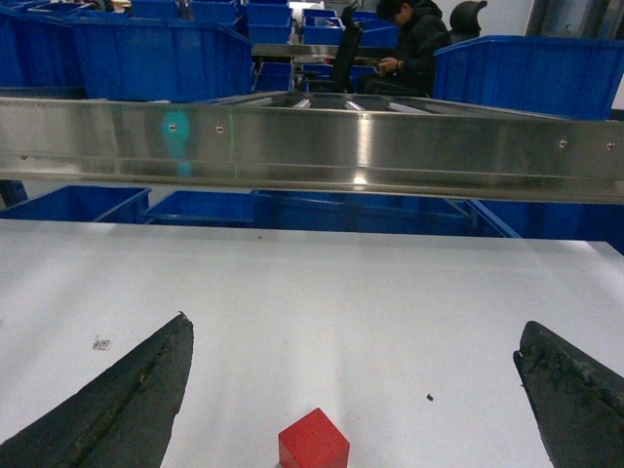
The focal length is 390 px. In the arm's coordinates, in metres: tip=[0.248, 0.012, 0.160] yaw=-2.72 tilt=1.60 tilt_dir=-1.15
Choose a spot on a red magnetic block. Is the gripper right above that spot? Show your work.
Red magnetic block: pixel (314, 439)
Where the gripper would land: below the image
Gap right in the image ≈ -0.008 m
Gap up in the image ≈ 0.080 m
Image right, in the arm's axes = (cos(yaw), sin(yaw)) = (cos(-2.72), sin(-2.72)) = (-0.912, -0.409)
Image up, in the arm's axes = (-sin(yaw), cos(yaw)) = (0.409, -0.912)
Move = gap right * image right + gap up * image up = -0.008 * (-0.912, -0.409) + 0.080 * (0.409, -0.912) = (0.040, -0.070) m
New position = tip + move = (0.248, 0.012) + (0.040, -0.070) = (0.288, -0.058) m
Distance to move = sqrt(0.040^2 + (-0.070)^2) = 0.081 m
Lined up (within 0.02 m)? 0.081 >= 0.02, so no
